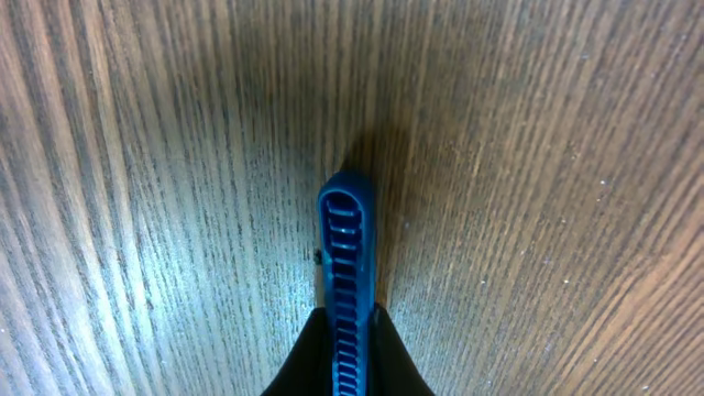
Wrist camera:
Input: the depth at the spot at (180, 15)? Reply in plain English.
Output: The spot at (180, 15) sits 2.5 inches from the camera.
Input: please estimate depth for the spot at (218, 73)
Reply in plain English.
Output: The distance from the camera to the spot at (218, 73) comes out to 2.7 inches.
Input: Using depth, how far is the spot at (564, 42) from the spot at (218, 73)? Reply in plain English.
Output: The estimated distance from the spot at (218, 73) to the spot at (564, 42) is 2.6 inches.
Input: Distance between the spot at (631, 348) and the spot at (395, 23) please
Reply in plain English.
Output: Measured in 3D, the distance from the spot at (631, 348) to the spot at (395, 23) is 4.5 inches.
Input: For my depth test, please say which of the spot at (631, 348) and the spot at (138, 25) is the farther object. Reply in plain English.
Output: Of the spot at (631, 348) and the spot at (138, 25), the camera is farther from the spot at (631, 348).
